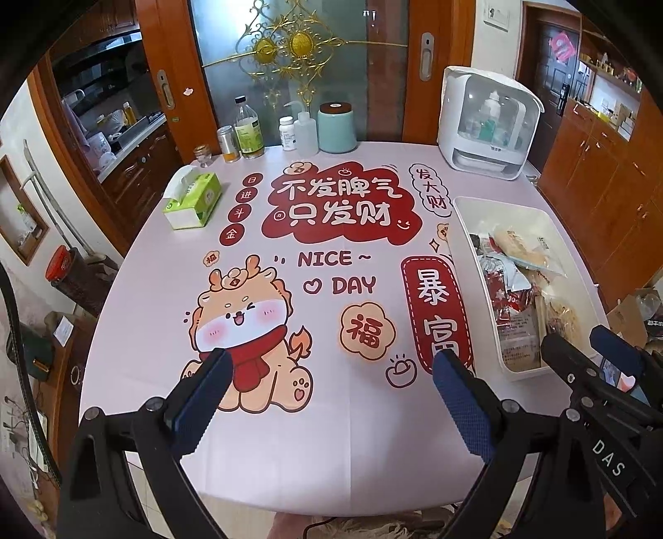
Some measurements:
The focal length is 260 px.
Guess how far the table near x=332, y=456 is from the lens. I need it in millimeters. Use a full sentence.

Measured from the camera, the table near x=332, y=456 is 268 millimetres away.

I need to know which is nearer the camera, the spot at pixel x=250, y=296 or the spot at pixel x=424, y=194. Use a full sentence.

The spot at pixel x=250, y=296 and the spot at pixel x=424, y=194 differ in depth, and the closer of them is the spot at pixel x=250, y=296.

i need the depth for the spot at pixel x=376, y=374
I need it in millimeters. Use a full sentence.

The camera is separated from the spot at pixel x=376, y=374 by 328 millimetres.

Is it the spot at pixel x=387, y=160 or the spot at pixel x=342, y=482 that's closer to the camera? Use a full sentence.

Between the spot at pixel x=387, y=160 and the spot at pixel x=342, y=482, the one that comes first in depth is the spot at pixel x=342, y=482.

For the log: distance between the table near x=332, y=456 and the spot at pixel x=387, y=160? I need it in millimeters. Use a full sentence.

The estimated distance from the spot at pixel x=387, y=160 to the table near x=332, y=456 is 685 millimetres.

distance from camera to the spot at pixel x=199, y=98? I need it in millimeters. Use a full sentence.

The spot at pixel x=199, y=98 has a depth from the camera of 568 millimetres.

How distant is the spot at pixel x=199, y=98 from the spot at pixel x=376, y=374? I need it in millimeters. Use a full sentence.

distance from the spot at pixel x=376, y=374 to the spot at pixel x=199, y=98 is roughly 876 millimetres

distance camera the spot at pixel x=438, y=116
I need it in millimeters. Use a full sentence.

The spot at pixel x=438, y=116 lies at roughly 624 millimetres from the camera.

